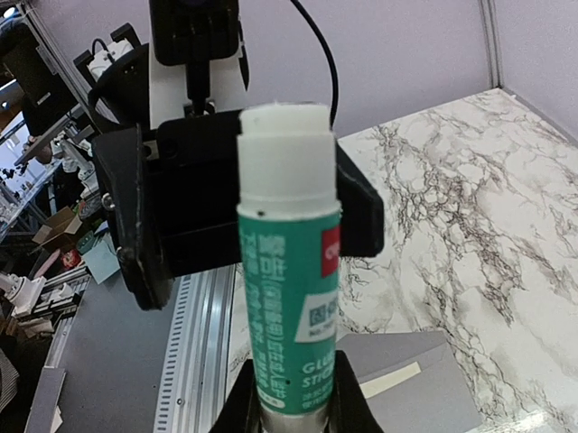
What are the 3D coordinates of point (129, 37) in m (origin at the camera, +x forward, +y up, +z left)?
(0.325, 0.229, 0.196)

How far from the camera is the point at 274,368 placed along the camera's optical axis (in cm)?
6.1

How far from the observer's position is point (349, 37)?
625mm

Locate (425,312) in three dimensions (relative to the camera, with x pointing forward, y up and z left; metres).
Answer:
(0.355, -0.124, -0.184)

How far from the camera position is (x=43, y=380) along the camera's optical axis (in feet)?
1.723

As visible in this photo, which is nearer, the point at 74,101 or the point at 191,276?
the point at 191,276

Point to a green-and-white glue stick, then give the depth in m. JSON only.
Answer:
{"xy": [289, 299], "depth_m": 0.055}

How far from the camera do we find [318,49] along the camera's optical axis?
643 millimetres

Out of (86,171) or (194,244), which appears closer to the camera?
(194,244)

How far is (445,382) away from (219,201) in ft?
1.055

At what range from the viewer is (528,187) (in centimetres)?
40.3

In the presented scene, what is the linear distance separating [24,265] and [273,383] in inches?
145.68

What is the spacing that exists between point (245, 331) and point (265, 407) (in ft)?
1.340

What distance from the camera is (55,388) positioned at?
0.498 metres

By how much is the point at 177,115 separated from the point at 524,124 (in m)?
0.678

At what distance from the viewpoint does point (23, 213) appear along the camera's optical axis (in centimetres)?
262.0

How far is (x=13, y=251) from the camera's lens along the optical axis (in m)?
2.446

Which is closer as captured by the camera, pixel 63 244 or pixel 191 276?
pixel 191 276
